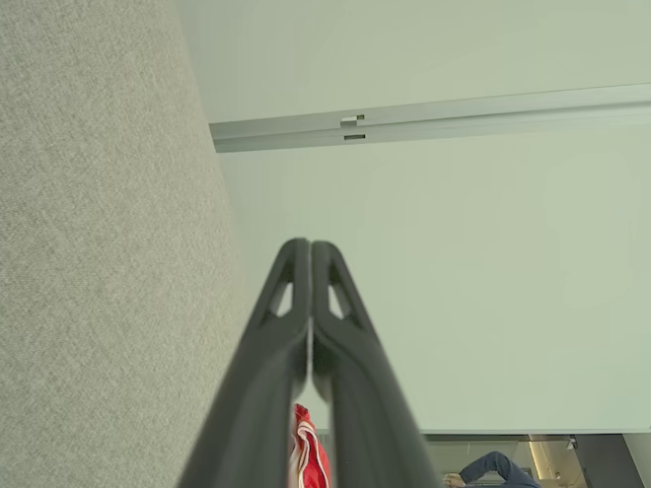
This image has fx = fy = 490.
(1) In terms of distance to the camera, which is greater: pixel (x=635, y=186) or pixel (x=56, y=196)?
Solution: Pixel (x=635, y=186).
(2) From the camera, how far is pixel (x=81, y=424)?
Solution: 0.198 m.
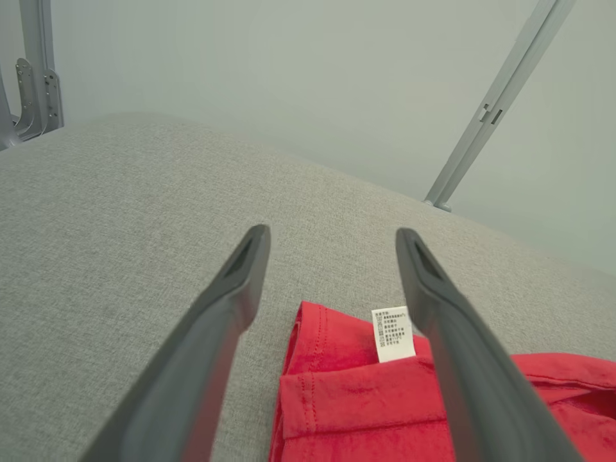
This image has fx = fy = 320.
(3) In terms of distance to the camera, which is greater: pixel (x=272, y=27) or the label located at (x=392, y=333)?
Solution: Pixel (x=272, y=27).
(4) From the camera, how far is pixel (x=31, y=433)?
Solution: 0.144 m.
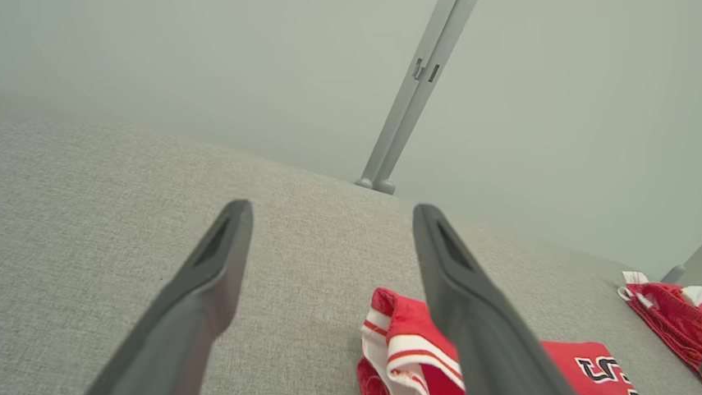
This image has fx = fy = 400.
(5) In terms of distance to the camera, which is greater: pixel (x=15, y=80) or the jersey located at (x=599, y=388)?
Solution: Pixel (x=15, y=80).
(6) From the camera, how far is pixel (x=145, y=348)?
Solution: 0.062 m.
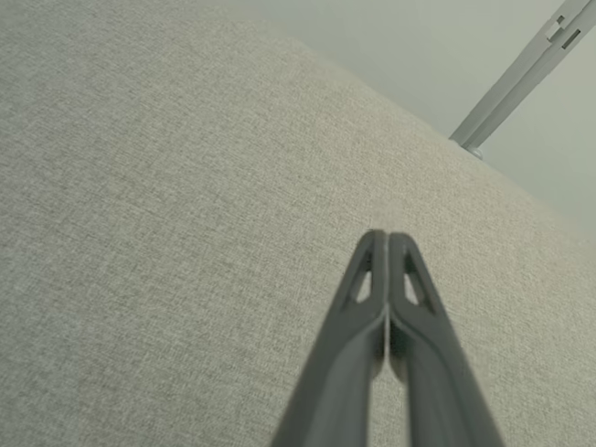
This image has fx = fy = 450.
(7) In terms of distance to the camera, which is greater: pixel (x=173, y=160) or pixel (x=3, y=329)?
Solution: Pixel (x=173, y=160).
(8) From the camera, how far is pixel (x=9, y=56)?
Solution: 0.240 m.
